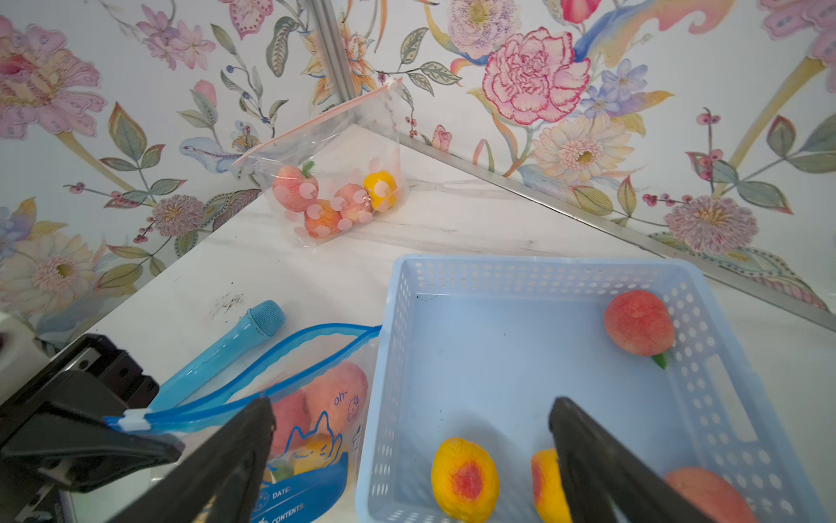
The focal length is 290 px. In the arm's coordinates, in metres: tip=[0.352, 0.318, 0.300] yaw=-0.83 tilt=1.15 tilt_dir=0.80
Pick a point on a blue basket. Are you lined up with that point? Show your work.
Blue basket: at (494, 340)
Going straight down, the gripper lands at: (441, 473)
Gap right in the picture ≈ 0.075 m
Gap up in the picture ≈ 0.136 m
Picture right, in the arm's axes = (cos(yaw), sin(yaw)) = (cos(-0.83), sin(-0.83)) = (0.675, -0.738)
Picture up, in the arm's axes = (-sin(yaw), cos(yaw)) = (0.738, 0.675)
Move = gap right × picture right + gap up × picture up = 0.075 × (0.675, -0.738) + 0.136 × (0.738, 0.675) = (0.151, 0.036) m
New position = tip + move = (0.352, 0.318) + (0.151, 0.036) = (0.503, 0.354) m
Distance to move = √(0.151² + 0.036²) = 0.155 m
Lined up (within 0.02 m)? 0.155 ≥ 0.02, so no
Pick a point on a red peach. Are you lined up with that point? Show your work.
Red peach: at (637, 320)
Going straight down, the gripper lands at: (441, 473)
Gap right in the picture ≈ 0.223 m
Gap up in the picture ≈ 0.128 m
Picture right, in the arm's axes = (cos(yaw), sin(yaw)) = (cos(-0.83), sin(-0.83)) = (0.675, -0.738)
Picture up, in the arm's axes = (-sin(yaw), cos(yaw)) = (0.738, 0.675)
Move = gap right × picture right + gap up × picture up = 0.223 × (0.675, -0.738) + 0.128 × (0.738, 0.675) = (0.245, -0.078) m
New position = tip + move = (0.352, 0.318) + (0.245, -0.078) = (0.597, 0.240) m
Distance to move = √(0.245² + (-0.078)²) = 0.257 m
Lined up (within 0.02 m)? 0.257 ≥ 0.02, so no
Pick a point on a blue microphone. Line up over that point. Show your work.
Blue microphone: at (262, 320)
Going straight down, the gripper lands at: (441, 473)
Gap right in the picture ≈ -0.238 m
Gap up in the picture ≈ 0.162 m
Picture right, in the arm's axes = (cos(yaw), sin(yaw)) = (cos(-0.83), sin(-0.83)) = (0.675, -0.738)
Picture up, in the arm's axes = (-sin(yaw), cos(yaw)) = (0.738, 0.675)
Move = gap right × picture right + gap up × picture up = -0.238 × (0.675, -0.738) + 0.162 × (0.738, 0.675) = (-0.041, 0.285) m
New position = tip + move = (0.352, 0.318) + (-0.041, 0.285) = (0.311, 0.603) m
Distance to move = √((-0.041)² + 0.285²) = 0.288 m
Lined up already (within 0.02 m)? 0.288 ≥ 0.02, so no
